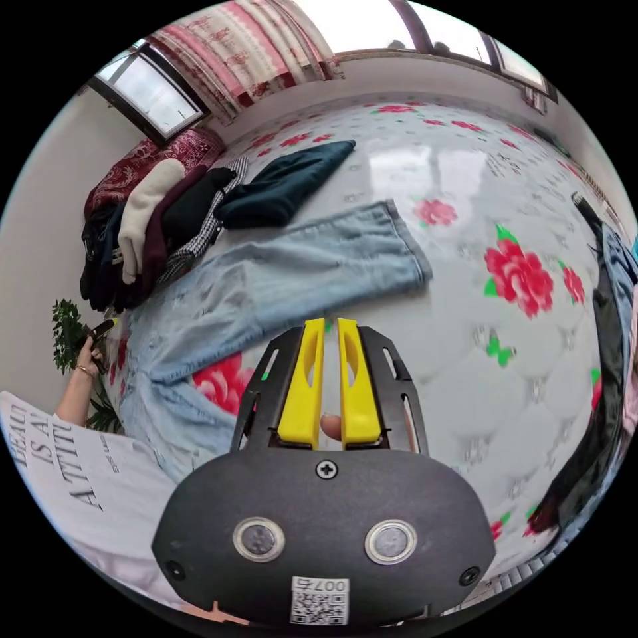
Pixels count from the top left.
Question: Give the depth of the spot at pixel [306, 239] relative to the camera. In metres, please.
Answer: The depth is 0.289 m.

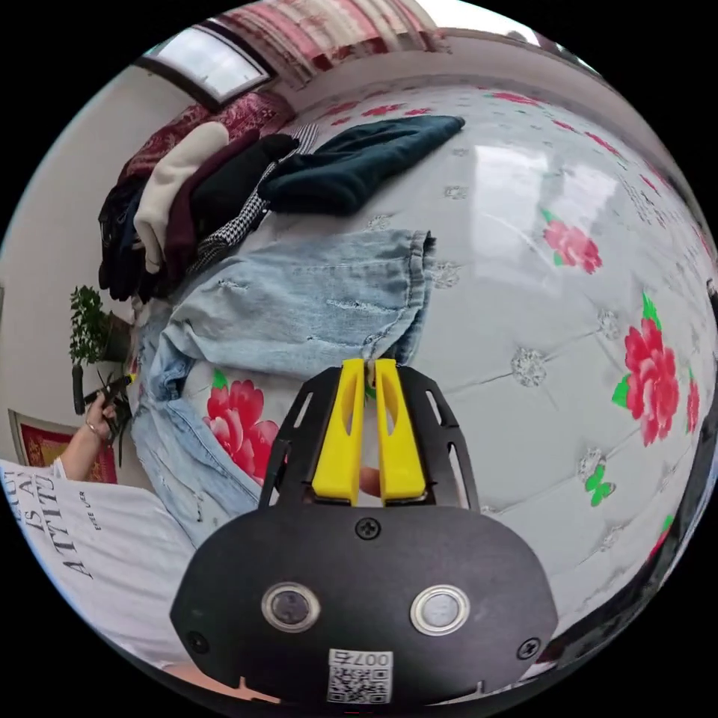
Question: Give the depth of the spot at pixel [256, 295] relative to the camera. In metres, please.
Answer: The depth is 0.227 m.

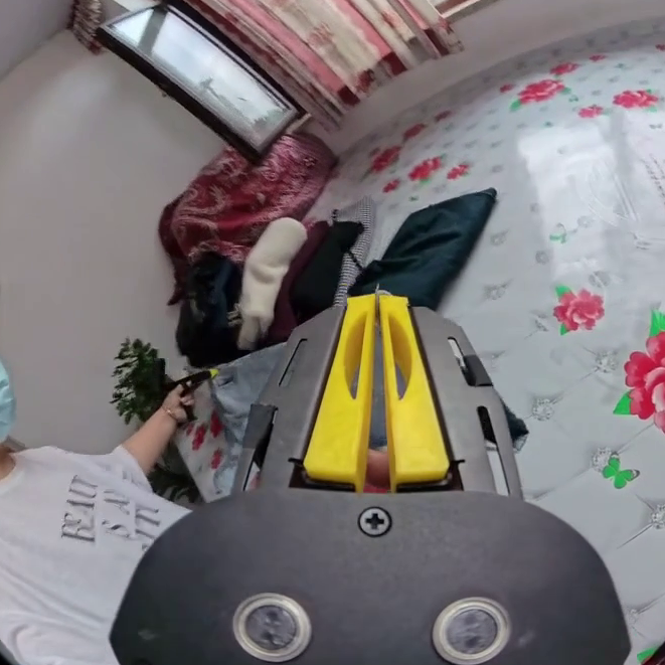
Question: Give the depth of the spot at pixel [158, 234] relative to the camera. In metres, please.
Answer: The depth is 1.403 m.

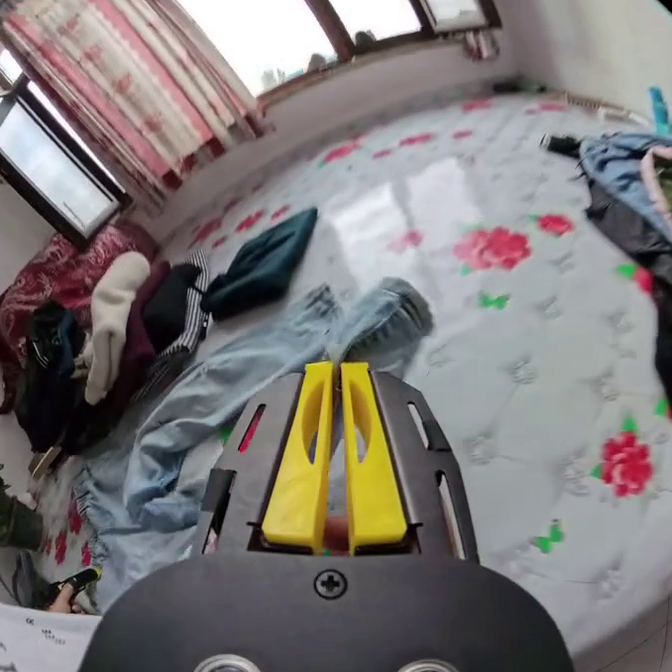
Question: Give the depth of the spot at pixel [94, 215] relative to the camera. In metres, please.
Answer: The depth is 1.140 m.

